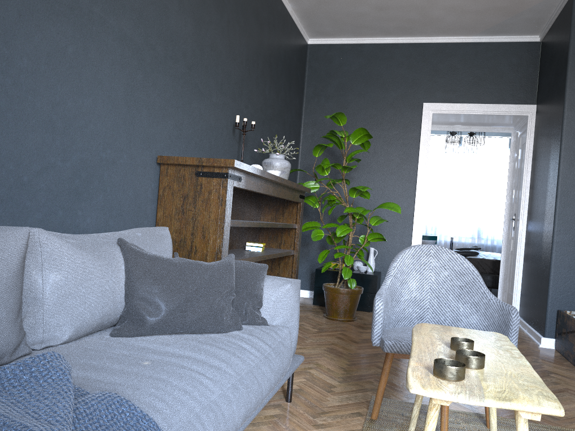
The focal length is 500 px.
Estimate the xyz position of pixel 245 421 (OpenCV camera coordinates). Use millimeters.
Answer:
(-128, 628, 1514)

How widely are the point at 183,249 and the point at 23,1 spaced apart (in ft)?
4.53

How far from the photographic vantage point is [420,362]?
4.13ft

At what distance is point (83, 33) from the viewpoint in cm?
212

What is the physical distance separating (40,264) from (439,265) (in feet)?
5.89

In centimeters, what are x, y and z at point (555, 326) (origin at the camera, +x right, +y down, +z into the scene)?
(221, 92, 412)

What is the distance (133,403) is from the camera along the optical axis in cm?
111

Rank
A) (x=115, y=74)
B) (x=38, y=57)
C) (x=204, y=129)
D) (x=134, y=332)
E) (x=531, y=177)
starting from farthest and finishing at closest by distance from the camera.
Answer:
(x=531, y=177) → (x=204, y=129) → (x=115, y=74) → (x=38, y=57) → (x=134, y=332)

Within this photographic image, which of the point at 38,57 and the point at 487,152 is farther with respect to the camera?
the point at 487,152

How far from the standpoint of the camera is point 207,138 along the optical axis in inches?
134

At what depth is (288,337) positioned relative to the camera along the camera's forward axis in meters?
2.13

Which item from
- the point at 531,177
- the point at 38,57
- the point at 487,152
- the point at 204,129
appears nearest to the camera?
the point at 38,57

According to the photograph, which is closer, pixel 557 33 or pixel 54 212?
pixel 54 212

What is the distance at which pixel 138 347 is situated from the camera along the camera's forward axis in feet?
5.41

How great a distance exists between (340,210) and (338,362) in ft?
9.13

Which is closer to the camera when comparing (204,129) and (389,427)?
(389,427)

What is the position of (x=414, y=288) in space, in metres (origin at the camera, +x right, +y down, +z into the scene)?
(0.63, 0.36, 2.47)

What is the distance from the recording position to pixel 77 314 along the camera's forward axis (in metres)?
1.61

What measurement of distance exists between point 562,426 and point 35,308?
2.36 metres

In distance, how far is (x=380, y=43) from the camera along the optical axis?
568 centimetres

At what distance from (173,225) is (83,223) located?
608 mm

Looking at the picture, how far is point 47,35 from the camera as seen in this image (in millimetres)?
1923

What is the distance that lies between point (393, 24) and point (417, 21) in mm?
244
